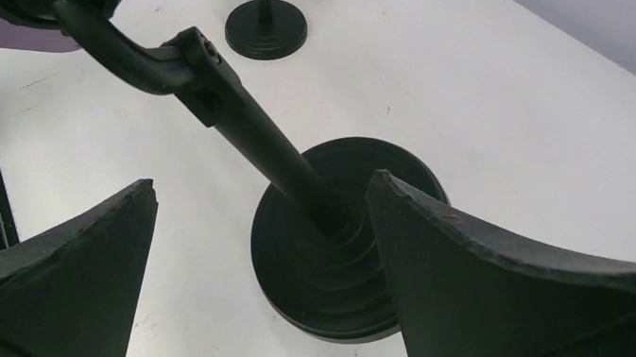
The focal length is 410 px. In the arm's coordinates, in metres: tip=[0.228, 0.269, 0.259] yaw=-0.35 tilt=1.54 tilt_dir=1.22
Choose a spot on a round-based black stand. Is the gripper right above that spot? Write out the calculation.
Round-based black stand: pixel (260, 40)
Where the gripper would land: (271, 329)
Error right in the image: about -0.012 m
Error up in the image: about 0.345 m
Image right, in the arm's axes = (cos(yaw), sin(yaw)) = (cos(-0.35), sin(-0.35)) = (0.939, -0.343)
Image up, in the arm's axes = (-sin(yaw), cos(yaw)) = (0.343, 0.939)
Move = error right * image right + error up * image up = -0.012 * (0.939, -0.343) + 0.345 * (0.343, 0.939) = (0.107, 0.328) m
New position = tip + move = (0.228, 0.269) + (0.107, 0.328) = (0.335, 0.597) m
Length of the move = sqrt(0.107^2 + 0.328^2) = 0.345 m
Lined up (within 0.02 m)? 0.345 >= 0.02, so no
